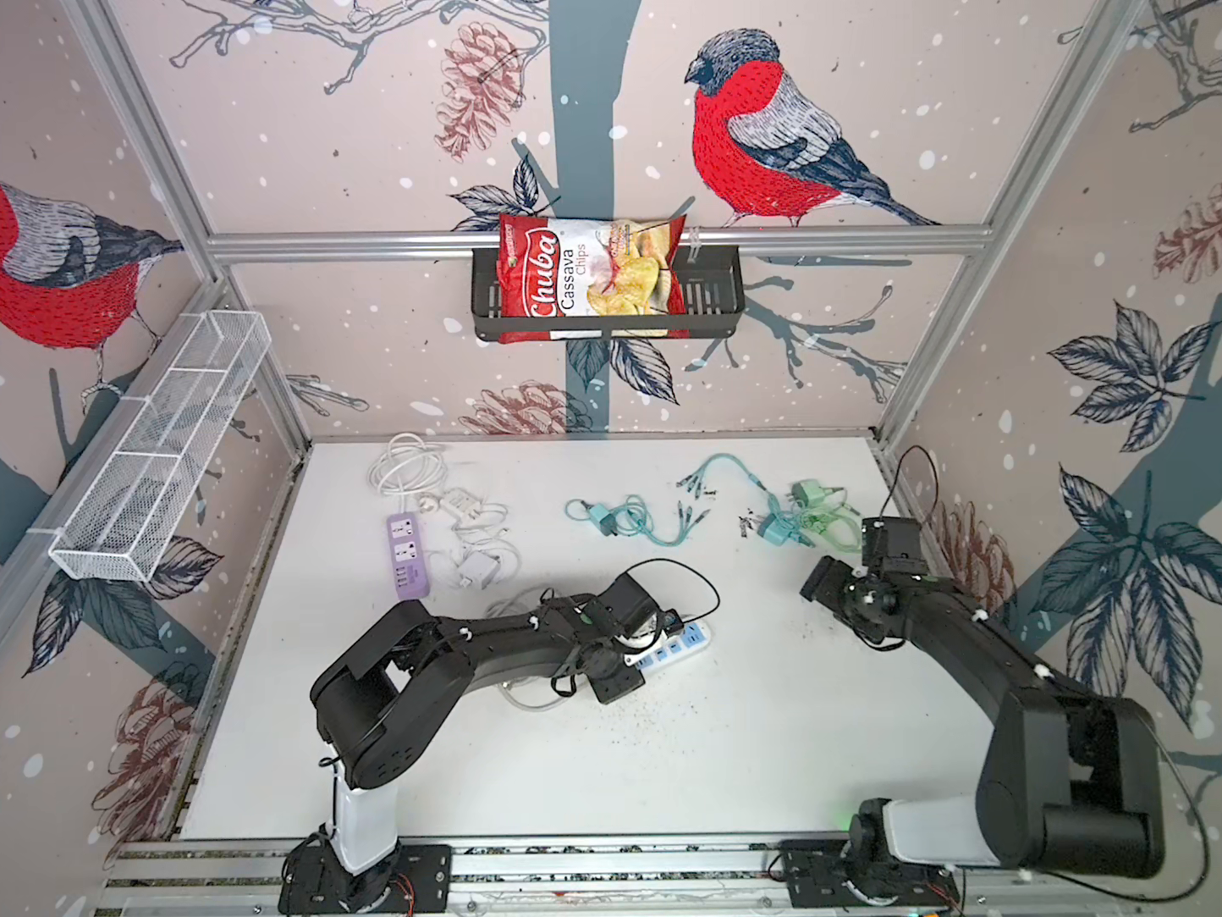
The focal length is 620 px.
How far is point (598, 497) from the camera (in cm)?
113.5
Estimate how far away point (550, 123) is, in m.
0.873
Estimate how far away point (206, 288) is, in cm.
97.8
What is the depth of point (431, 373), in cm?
117.6
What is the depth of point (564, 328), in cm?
91.9
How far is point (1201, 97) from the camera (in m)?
0.652
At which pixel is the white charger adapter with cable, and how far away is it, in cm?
(486, 556), 103.4 cm
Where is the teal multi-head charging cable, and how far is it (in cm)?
(694, 483), 116.3 cm
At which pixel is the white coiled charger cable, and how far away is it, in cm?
(416, 467), 118.7 cm
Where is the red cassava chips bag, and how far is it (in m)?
(547, 266), 0.907 m
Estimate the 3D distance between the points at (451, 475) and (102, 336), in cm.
57.5
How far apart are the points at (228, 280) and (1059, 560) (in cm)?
130.6
